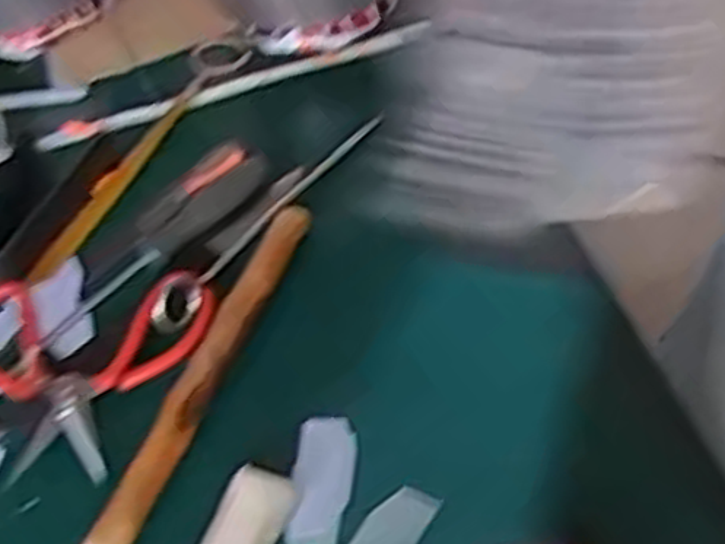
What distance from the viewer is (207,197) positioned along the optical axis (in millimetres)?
660

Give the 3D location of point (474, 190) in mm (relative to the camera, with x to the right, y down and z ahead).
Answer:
(31, -22, 265)

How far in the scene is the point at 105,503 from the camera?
1.720ft

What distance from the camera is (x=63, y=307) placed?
0.62 meters

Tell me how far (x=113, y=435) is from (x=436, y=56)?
369 mm

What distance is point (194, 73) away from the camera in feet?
2.48

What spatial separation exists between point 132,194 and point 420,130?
46.5cm

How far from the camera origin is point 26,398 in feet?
1.90

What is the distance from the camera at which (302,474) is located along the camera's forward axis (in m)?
0.52

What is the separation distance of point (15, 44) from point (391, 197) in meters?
0.63

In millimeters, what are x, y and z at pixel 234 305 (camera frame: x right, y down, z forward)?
(-73, 20, 589)

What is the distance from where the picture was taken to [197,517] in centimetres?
51.5

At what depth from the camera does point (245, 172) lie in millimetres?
675

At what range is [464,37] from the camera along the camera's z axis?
0.814ft

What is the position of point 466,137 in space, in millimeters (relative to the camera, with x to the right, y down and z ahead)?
(28, -35, 259)
